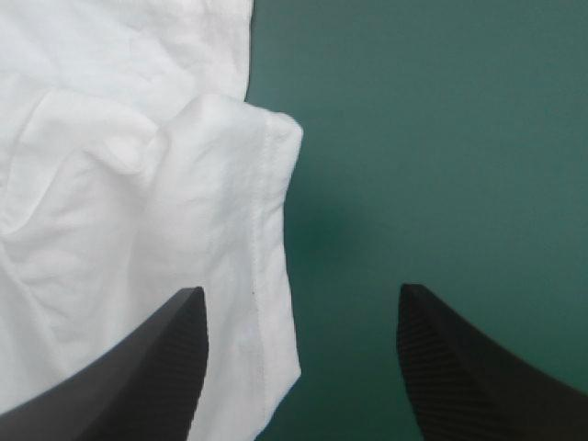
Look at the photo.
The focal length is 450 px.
distance from camera to pixel column 198, row 206 in millimetres? Roughly is fine. Write numbers in words.
=> one hundred ninety-three millimetres
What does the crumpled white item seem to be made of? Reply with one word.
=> Fabric
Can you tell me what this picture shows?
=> A rumpled piece of white cloth lies on a plain dark green surface, with the two dark fingers of a gripper reaching in from the bottom edge.
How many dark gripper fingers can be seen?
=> There are two dark gripper fingers in view.
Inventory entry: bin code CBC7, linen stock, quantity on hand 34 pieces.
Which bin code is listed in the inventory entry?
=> Bin code CBC7
how much further is pixel column 520, row 143 than pixel column 401, row 338 from the cam
Answer in millimetres. Roughly is fine. Write numbers in words.
=> ninety-six millimetres
